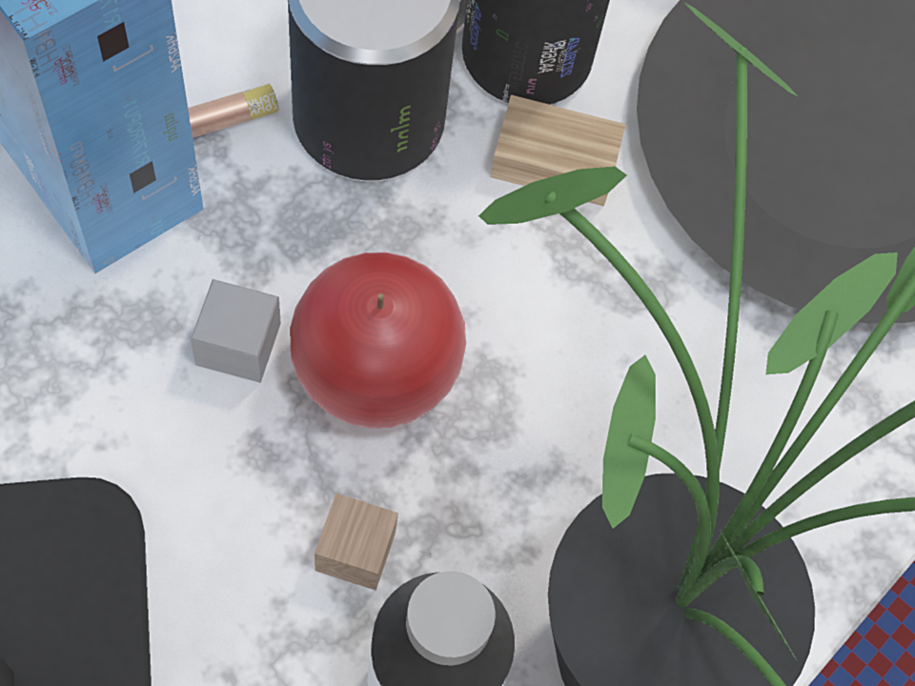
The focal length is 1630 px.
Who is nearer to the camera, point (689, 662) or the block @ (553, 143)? point (689, 662)
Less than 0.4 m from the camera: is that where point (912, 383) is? no
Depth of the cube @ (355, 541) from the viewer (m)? around 0.681 m
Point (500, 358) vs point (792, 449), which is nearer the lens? point (792, 449)
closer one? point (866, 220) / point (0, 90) point (0, 90)
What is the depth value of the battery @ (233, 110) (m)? around 0.775 m
